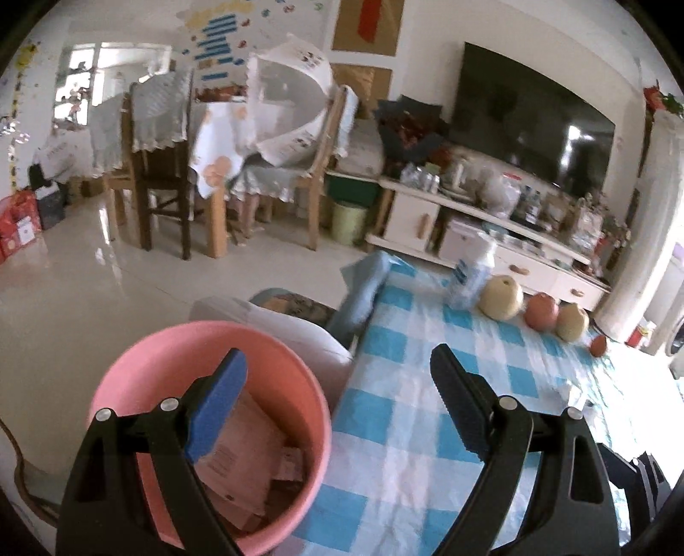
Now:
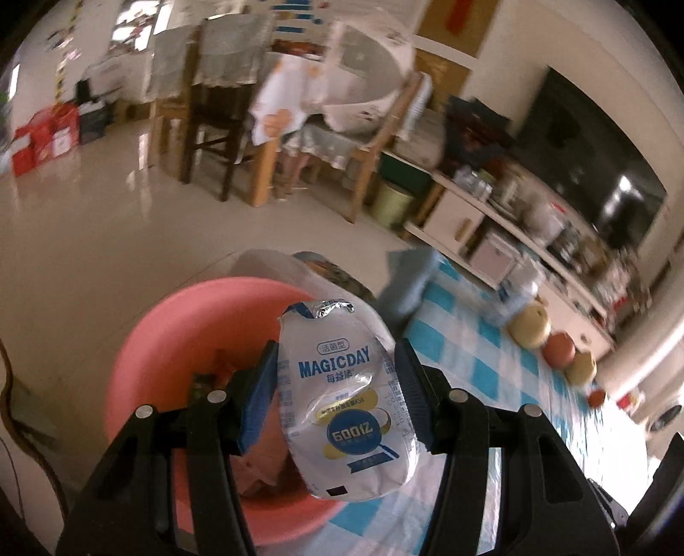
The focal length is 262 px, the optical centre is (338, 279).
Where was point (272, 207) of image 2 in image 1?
[234, 254]
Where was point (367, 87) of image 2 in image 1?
[295, 115]
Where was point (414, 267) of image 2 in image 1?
[364, 276]
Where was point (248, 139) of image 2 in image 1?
[195, 193]
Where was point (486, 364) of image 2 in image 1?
[459, 350]
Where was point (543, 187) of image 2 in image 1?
[494, 162]
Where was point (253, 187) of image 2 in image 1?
[212, 239]
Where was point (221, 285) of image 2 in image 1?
[166, 335]
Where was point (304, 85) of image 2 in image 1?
[235, 128]
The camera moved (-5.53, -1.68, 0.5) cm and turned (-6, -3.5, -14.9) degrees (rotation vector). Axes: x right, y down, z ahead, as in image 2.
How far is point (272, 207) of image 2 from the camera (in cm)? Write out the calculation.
In image 1: (234, 254)
Lens distortion: small
Corrected for the turn = (234, 254) rotated by (6, 3.5, 14.9) degrees = (263, 203)
Disparity in x = 263 - 272 = -9 px, too small to triangulate
Depth: about 131.6 cm
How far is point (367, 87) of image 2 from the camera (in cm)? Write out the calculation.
In image 1: (295, 115)
Lens distortion: too large to triangulate
Depth: about 101.7 cm
